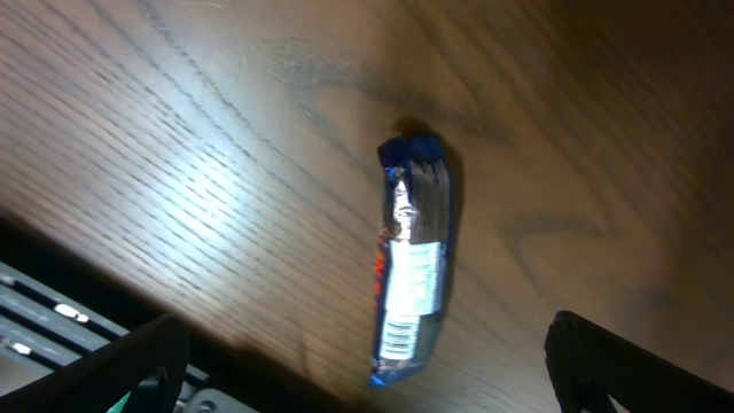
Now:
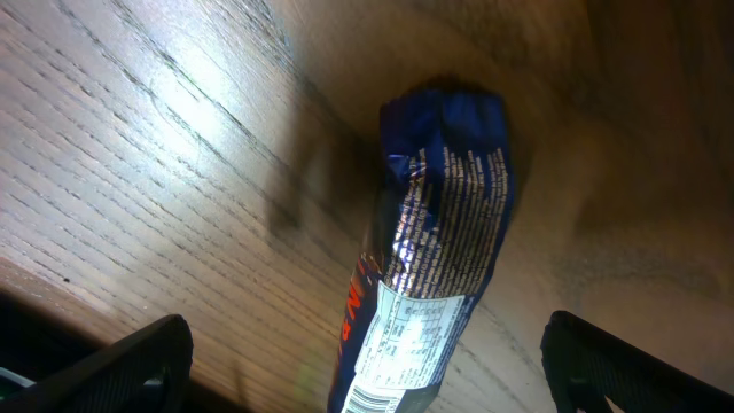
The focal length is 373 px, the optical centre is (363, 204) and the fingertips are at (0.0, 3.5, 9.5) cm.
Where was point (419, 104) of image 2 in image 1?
[396, 143]
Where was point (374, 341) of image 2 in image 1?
[394, 282]
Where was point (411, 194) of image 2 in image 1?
[398, 185]
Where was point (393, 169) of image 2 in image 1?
[388, 175]
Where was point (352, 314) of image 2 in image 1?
[379, 274]
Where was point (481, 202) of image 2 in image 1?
[435, 186]
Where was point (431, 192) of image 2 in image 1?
[408, 182]
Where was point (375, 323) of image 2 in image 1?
[393, 270]
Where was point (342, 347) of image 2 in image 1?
[376, 300]
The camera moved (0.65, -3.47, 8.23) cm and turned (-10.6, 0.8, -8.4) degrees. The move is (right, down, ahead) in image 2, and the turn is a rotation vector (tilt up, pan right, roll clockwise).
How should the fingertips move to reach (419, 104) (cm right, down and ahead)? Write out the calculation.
Same point in image 1: (396, 143)
Lens distortion: small
With the camera's turn undone = (396, 143) rotated by (10.6, -0.8, 8.4) degrees = (406, 75)
Parallax in y = 75 − 104 = -29 px
Pixels from centre = 75 − 204 = -129 px
Depth = (focal length × move down − pixels from centre × move ahead) / parallax = (373 × (-3.47) − (-129) × 8.23) / (-29) = (-1294.31 − (-1061.67)) / (-29) = -232.64 / (-29) = 8.0 cm
Right of the camera = (x − centre x) × depth / focal length = (419 − 363) × 8.0 / 373 = 1.2 cm
Down from the camera = (y − centre y) × depth / focal length = (104 − 204) × 8.0 / 373 = -2.1 cm
Offset = (right, down, depth) − fingertips = (1.2, -2.1, 8.0) − (0.0, 3.5, 9.5) = (1.2, -5.6, -1.5) cm
Is that point where the fingertips would close? no
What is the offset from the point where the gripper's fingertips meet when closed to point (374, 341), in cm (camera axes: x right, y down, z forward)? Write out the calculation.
Same point in image 1: (394, 282)
Lens distortion: small
With the camera's turn undone = (394, 282) rotated by (10.6, -0.8, 8.4) degrees = (382, 215)
Parallax in y = 215 − 341 = -126 px
Pixels from centre = 215 − 204 = 11 px
Depth = (focal length × move down − pixels from centre × move ahead) / parallax = (373 × (-3.47) − 11 × 8.23) / (-126) = (-1294.31 − 90.53) / (-126) = -1384.84 / (-126) = 11.0 cm
Right of the camera = (x − centre x) × depth / focal length = (374 − 363) × 11.0 / 373 = 0.3 cm
Down from the camera = (y − centre y) × depth / focal length = (341 − 204) × 11.0 / 373 = 4.0 cm
Offset = (right, down, depth) − fingertips = (0.3, 4.0, 11.0) − (0.0, 3.5, 9.5) = (0.3, 0.5, 1.5) cm
Is that point where the fingertips would close? maybe
